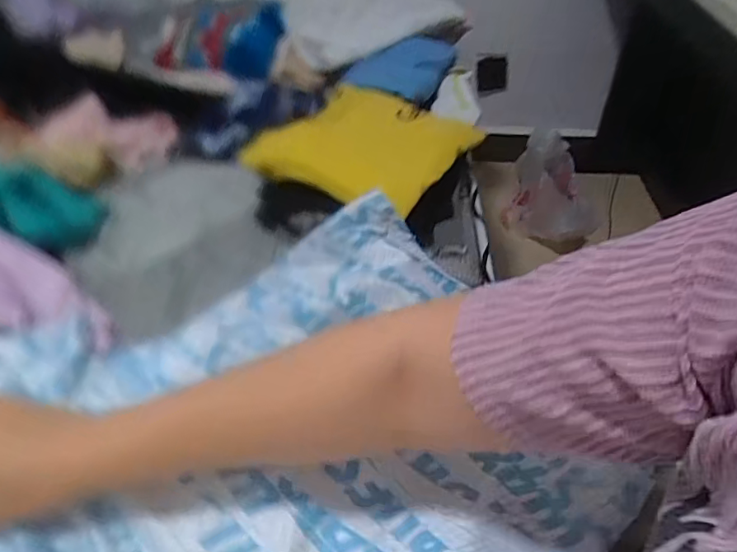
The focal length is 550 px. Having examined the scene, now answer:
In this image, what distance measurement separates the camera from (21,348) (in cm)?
53.0

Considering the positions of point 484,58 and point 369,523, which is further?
point 484,58

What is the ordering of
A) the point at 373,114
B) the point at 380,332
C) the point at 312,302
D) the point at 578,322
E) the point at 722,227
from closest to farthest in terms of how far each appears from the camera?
the point at 722,227 < the point at 578,322 < the point at 380,332 < the point at 312,302 < the point at 373,114

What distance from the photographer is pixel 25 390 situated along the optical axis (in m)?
0.508

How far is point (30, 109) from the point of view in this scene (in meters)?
0.852

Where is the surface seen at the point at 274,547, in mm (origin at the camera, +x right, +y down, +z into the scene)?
(-70, 202, 413)

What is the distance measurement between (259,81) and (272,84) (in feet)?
0.076

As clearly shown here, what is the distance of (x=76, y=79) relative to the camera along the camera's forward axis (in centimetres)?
87.0

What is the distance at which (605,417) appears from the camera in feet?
0.953

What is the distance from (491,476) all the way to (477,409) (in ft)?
0.529

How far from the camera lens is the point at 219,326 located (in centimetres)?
55.5

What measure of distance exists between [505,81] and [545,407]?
144.6 cm

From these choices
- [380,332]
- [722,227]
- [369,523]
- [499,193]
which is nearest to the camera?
[722,227]

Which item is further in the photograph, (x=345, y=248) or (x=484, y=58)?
(x=484, y=58)

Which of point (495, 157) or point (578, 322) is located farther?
point (495, 157)

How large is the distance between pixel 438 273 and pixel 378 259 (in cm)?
6.8

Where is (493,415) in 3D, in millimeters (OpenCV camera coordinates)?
(73, 82, 325)

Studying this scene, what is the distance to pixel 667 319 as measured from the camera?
0.840 feet

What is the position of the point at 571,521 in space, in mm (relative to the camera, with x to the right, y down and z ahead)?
(162, 196, 442)

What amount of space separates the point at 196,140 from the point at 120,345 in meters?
0.396

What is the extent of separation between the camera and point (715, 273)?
23.9 centimetres

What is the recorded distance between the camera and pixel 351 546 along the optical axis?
42.1 cm

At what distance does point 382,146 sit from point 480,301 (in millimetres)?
543
